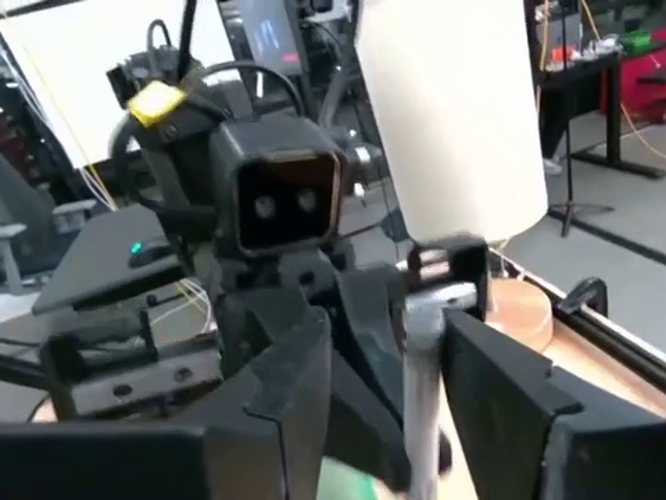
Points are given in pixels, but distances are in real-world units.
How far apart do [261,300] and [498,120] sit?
1.078ft

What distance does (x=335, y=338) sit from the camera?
17.2 centimetres

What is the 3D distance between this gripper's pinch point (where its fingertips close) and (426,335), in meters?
0.012

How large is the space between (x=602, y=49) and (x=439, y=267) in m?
2.842

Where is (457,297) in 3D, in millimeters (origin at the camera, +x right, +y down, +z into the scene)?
(60, 23, 214)

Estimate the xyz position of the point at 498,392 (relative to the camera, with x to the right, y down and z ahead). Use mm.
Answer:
(27, 23, 72)

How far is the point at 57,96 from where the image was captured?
8.225 feet

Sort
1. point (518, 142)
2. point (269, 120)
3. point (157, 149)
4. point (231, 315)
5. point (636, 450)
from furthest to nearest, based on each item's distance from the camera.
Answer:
1. point (518, 142)
2. point (157, 149)
3. point (269, 120)
4. point (231, 315)
5. point (636, 450)

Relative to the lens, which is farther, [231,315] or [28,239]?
[28,239]

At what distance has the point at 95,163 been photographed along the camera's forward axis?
8.916 feet

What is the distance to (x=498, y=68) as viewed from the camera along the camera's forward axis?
0.387m

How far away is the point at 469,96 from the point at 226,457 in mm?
408

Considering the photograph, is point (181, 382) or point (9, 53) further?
point (9, 53)

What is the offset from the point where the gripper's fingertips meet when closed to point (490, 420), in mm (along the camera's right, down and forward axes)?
(12, 11, -33)

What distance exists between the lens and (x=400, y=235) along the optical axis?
2757mm

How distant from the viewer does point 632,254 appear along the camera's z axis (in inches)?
80.41

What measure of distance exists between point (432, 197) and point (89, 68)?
269.3cm

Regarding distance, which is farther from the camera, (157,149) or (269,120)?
(157,149)

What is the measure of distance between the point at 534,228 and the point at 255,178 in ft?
8.501

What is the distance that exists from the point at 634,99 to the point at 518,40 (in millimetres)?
3875

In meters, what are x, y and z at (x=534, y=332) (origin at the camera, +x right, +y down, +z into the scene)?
(0.234, 0.096, 0.512)

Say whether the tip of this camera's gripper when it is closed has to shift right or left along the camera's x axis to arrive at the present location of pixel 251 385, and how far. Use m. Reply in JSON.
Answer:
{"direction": "left", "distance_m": 0.026}

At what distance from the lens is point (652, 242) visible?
2077mm

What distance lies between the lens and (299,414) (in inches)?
2.60

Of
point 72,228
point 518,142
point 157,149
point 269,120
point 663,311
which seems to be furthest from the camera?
point 72,228

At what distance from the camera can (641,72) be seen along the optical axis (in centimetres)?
327.6

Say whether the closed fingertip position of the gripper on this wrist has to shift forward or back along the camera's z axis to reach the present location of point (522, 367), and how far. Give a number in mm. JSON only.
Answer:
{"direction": "back", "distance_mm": 36}
